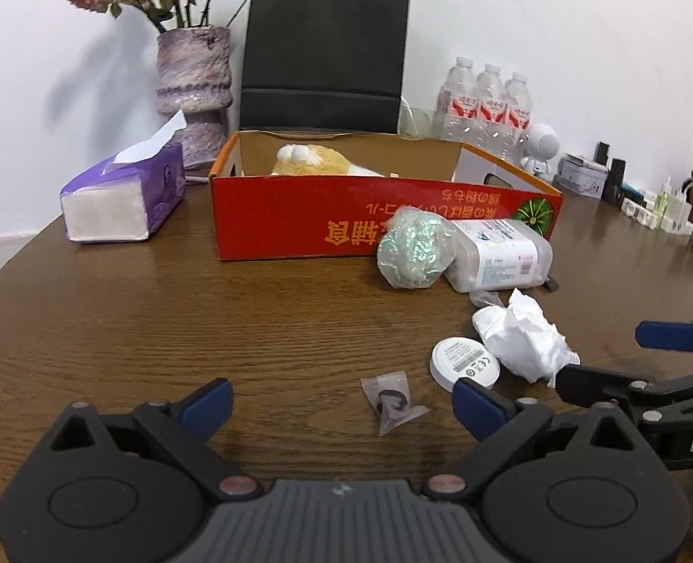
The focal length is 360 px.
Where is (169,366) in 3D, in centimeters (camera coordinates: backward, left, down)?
(-17.8, 9.9, 4.7)

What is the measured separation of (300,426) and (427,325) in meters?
0.111

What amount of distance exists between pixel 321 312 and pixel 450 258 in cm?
9.8

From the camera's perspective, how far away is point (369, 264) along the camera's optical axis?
0.953 ft

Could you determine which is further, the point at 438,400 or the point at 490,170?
the point at 490,170

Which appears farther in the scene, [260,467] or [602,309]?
[602,309]

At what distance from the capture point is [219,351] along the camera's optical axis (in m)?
0.193

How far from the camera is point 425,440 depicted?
0.153 meters

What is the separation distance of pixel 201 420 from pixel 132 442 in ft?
0.097

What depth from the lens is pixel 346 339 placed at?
0.211m

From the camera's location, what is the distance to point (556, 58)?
1.874ft

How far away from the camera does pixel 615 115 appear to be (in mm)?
639

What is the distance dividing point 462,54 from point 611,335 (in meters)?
0.599

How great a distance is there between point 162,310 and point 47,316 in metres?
0.102

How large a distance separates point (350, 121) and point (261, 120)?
5.50 inches

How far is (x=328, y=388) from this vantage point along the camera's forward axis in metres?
0.178

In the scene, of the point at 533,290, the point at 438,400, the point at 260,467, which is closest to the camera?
the point at 260,467

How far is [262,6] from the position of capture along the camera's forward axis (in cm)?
41.7

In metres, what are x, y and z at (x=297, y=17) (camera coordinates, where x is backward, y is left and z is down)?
(-0.437, 0.074, -0.409)

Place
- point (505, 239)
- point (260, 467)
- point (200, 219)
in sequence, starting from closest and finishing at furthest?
point (260, 467)
point (505, 239)
point (200, 219)

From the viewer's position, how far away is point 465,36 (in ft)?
1.811

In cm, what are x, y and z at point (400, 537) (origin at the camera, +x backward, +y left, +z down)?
(-4.4, -0.8, 3.9)
